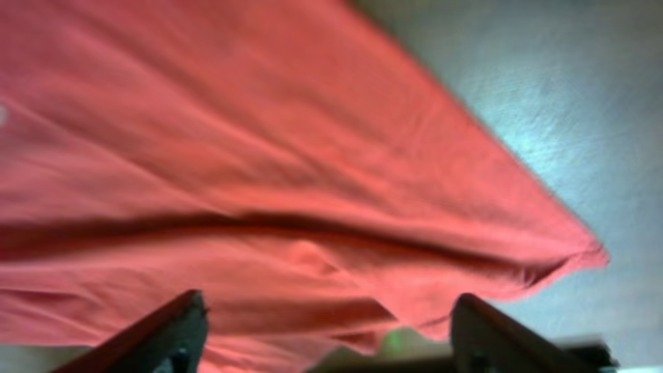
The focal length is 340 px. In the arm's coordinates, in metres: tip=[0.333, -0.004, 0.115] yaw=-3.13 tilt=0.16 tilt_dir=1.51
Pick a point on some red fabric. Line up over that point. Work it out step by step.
Red fabric: at (244, 161)
Going straight down, the gripper lands at: (332, 132)
Error right in the image ≈ -0.053 m
Error up in the image ≈ -0.020 m
Image right, in the arm's axes = (cos(yaw), sin(yaw)) = (cos(-3.13), sin(-3.13)) = (-1.000, -0.012)
Image up, in the arm's axes = (-sin(yaw), cos(yaw)) = (0.012, -1.000)
Move = error right × image right + error up × image up = -0.053 × (-1.000, -0.012) + (-0.020) × (0.012, -1.000) = (0.053, 0.021) m
New position = tip + move = (0.333, -0.004) + (0.053, 0.021) = (0.386, 0.017) m
Length of the move = √(0.053² + 0.021²) = 0.057 m
Lined up before the move (within 0.02 m)? 0.057 ≥ 0.02, so no
